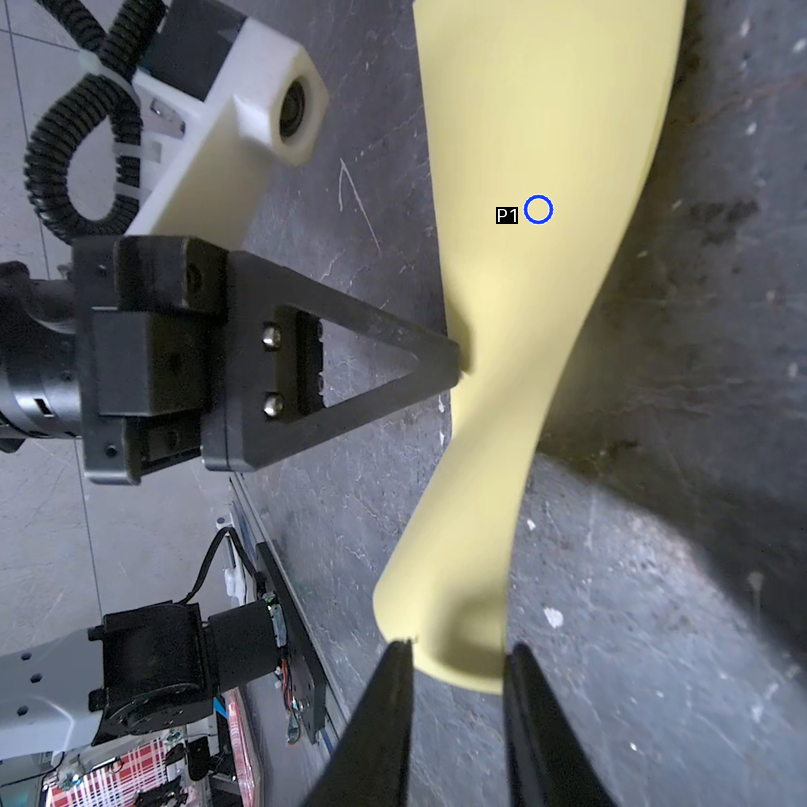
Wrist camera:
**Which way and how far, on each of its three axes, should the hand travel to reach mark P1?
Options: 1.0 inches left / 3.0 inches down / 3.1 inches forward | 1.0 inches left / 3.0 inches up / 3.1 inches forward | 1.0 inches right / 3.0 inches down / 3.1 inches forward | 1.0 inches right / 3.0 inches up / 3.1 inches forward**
1.0 inches right / 3.0 inches up / 3.1 inches forward

